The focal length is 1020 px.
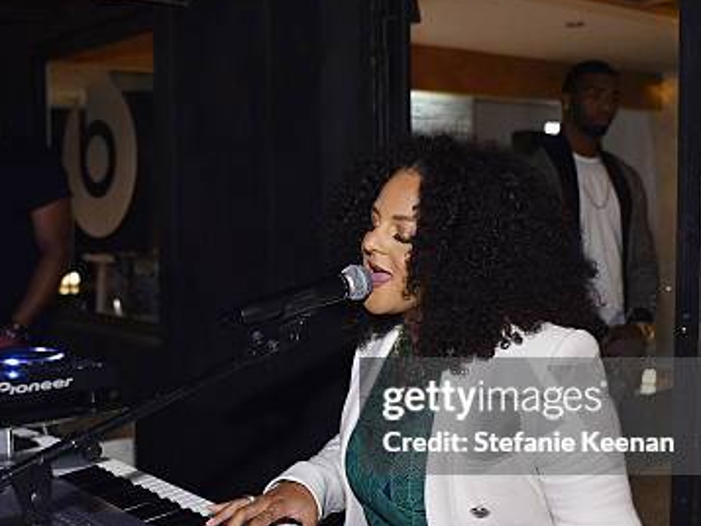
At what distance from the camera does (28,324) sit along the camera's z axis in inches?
127

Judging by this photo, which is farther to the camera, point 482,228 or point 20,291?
point 20,291

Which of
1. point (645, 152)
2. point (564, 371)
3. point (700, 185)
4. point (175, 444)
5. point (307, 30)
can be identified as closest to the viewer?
point (564, 371)

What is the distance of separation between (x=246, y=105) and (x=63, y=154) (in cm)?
201

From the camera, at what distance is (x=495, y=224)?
176 centimetres

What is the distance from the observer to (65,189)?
3376 mm

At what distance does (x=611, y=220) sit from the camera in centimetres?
381

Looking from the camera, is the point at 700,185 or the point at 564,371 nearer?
the point at 564,371

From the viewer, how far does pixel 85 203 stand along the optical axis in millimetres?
4996

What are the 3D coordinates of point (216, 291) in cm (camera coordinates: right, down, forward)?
(-49, 10, 371)

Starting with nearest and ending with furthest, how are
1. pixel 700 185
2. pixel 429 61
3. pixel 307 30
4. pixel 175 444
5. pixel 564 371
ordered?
pixel 564 371 → pixel 700 185 → pixel 307 30 → pixel 175 444 → pixel 429 61

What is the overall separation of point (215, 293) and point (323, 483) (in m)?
1.99

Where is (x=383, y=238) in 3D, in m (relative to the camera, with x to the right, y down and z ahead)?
(0.05, -0.04, 1.69)

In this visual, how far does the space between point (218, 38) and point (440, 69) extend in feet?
12.0

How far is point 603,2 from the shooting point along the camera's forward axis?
539cm

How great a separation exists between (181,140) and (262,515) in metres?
2.48

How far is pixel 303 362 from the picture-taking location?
3405mm

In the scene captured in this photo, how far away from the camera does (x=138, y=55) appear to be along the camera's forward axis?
14.2ft

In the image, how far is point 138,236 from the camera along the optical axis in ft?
15.2

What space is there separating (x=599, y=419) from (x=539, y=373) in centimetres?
14

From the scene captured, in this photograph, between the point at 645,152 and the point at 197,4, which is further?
the point at 645,152

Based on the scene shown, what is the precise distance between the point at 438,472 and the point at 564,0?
491cm

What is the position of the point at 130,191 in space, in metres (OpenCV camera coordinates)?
(-1.02, -0.33, 4.65)
